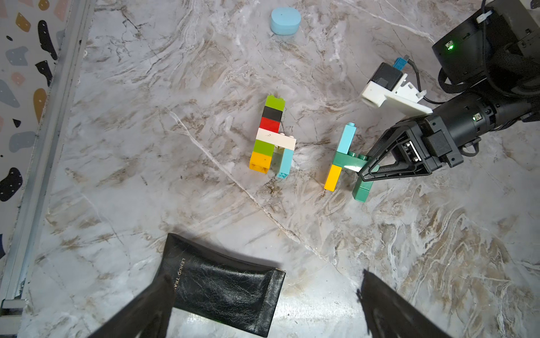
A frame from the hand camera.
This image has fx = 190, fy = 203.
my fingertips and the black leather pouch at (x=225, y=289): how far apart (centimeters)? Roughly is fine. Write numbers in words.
Twenty-one centimetres
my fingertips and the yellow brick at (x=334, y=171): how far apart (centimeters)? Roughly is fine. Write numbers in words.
Twenty-four centimetres
